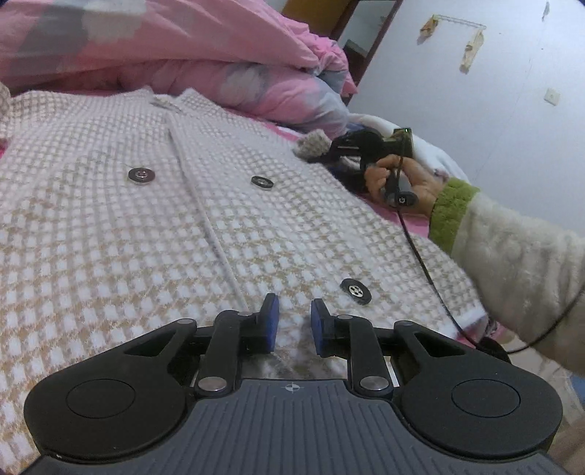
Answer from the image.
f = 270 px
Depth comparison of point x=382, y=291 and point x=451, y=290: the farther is point x=451, y=290.
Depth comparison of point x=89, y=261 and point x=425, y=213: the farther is point x=425, y=213.
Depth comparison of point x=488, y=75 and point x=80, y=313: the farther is point x=488, y=75.
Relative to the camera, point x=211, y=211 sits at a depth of 0.205m.
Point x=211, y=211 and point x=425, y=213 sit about 0.301m from each other.
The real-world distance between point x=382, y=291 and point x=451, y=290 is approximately 0.108m.
